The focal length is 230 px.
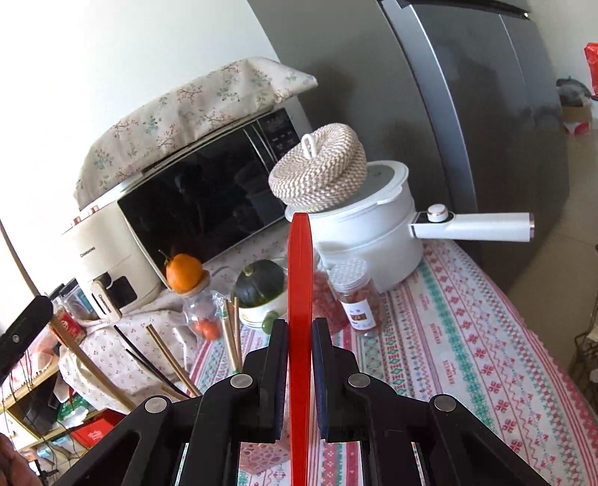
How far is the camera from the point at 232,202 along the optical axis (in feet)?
2.05

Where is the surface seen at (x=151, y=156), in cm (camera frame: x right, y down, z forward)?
(-31.3, -20.0, 49.3)

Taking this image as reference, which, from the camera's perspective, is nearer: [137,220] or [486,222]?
[486,222]

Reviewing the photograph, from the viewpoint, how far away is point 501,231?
32.7cm

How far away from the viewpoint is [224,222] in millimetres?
631

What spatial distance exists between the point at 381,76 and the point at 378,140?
18.1 cm

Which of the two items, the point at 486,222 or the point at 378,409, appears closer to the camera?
the point at 378,409

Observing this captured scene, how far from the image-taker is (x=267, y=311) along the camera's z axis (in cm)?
47.3

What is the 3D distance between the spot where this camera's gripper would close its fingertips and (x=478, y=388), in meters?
0.28

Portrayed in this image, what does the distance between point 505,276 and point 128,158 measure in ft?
3.23

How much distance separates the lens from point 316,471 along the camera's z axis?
25.2cm

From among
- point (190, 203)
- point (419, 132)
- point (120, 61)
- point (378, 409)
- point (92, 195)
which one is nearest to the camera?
point (378, 409)

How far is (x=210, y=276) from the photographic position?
57.7 cm

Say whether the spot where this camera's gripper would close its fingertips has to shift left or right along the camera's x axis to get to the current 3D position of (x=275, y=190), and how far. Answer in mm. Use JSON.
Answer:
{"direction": "left", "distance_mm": 40}

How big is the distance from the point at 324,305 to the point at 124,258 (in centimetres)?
53.9

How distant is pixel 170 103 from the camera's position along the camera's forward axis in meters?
0.48

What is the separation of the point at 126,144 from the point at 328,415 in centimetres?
61.4

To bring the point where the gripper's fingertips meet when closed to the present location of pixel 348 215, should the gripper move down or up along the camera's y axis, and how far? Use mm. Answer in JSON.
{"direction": "up", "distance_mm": 88}

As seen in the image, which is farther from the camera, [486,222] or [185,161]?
[185,161]

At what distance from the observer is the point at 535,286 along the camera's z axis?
2.013 ft

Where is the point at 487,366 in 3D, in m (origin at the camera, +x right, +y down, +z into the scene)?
(0.239, 0.147, 0.269)

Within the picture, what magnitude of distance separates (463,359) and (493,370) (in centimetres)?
4.8

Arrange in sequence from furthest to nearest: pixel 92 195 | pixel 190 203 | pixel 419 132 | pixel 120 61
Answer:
pixel 120 61 > pixel 190 203 > pixel 419 132 > pixel 92 195

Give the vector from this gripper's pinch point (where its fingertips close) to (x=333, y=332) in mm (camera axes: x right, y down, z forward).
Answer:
(56, 101, 320)

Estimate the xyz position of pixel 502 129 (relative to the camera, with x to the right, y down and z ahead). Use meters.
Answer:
(0.478, -0.287, 0.469)

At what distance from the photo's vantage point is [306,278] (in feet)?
0.35

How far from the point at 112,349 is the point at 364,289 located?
67.5 cm
